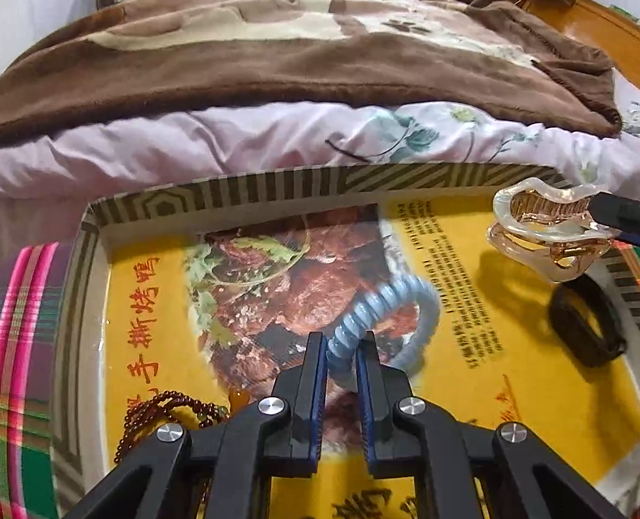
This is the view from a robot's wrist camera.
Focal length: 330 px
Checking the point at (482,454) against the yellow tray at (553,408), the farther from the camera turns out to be the yellow tray at (553,408).
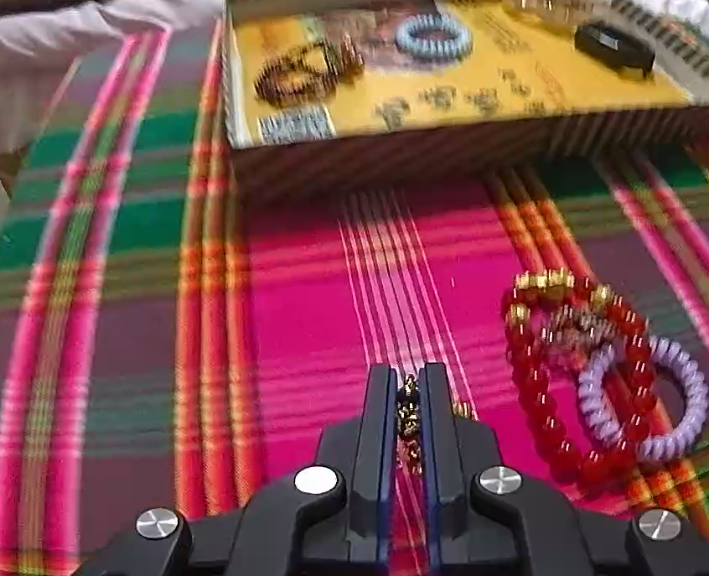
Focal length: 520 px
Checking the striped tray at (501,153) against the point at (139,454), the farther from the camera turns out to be the striped tray at (501,153).
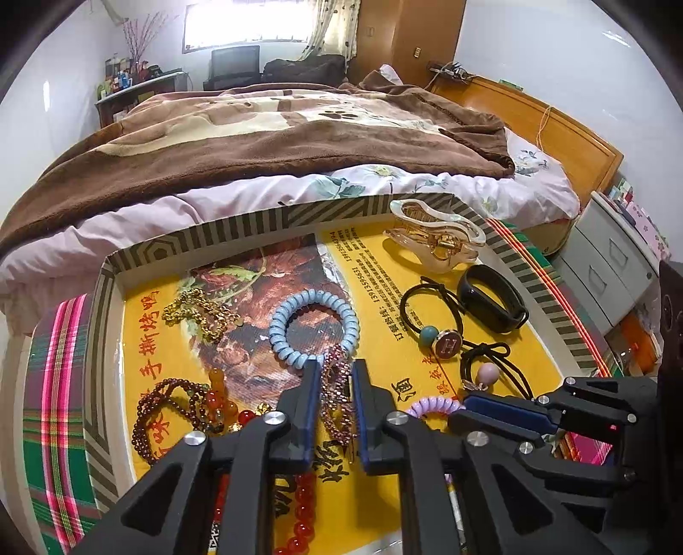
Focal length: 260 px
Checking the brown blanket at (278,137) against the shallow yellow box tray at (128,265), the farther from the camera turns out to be the brown blanket.
